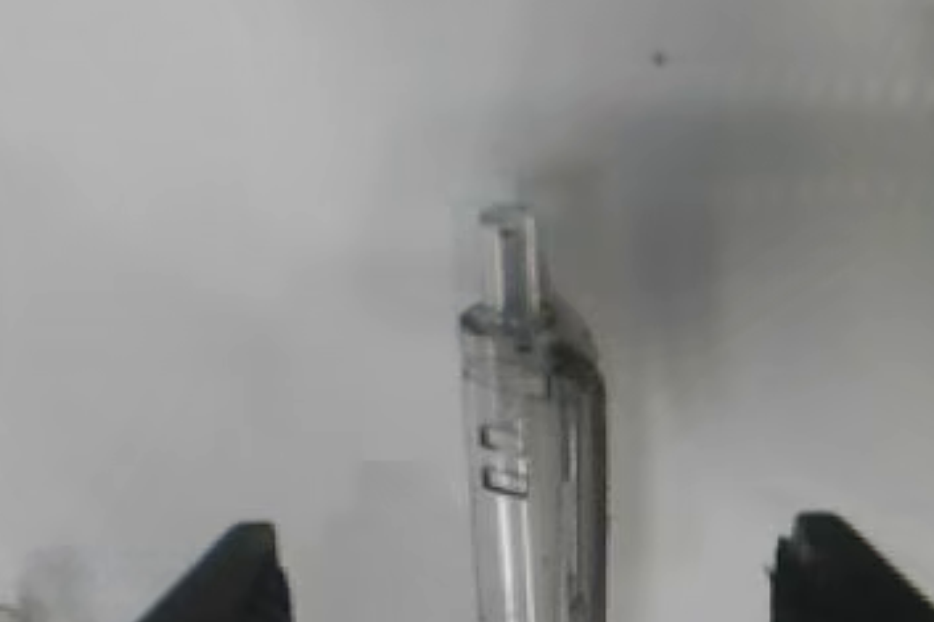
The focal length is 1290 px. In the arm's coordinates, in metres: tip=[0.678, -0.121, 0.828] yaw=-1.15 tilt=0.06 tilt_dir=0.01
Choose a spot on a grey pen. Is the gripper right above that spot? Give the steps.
Grey pen: pixel (530, 366)
Spot straight below the gripper: (520, 451)
Gap right in the image ~ 0.001 m
Gap up in the image ~ 0.009 m
Image right, in the arm's axes = (cos(yaw), sin(yaw)) = (cos(-1.15), sin(-1.15)) = (0.408, -0.913)
Image up, in the arm's axes = (-sin(yaw), cos(yaw)) = (0.913, 0.408)
Move = gap right * image right + gap up * image up = 0.001 * (0.408, -0.913) + 0.009 * (0.913, 0.408) = (0.009, 0.003) m
New position = tip + move = (0.678, -0.121) + (0.009, 0.003) = (0.687, -0.118) m
Length of the move = sqrt(0.009**2 + 0.003**2) = 0.009 m
Lined up (within 0.02 m)? 0.009 < 0.02, so yes
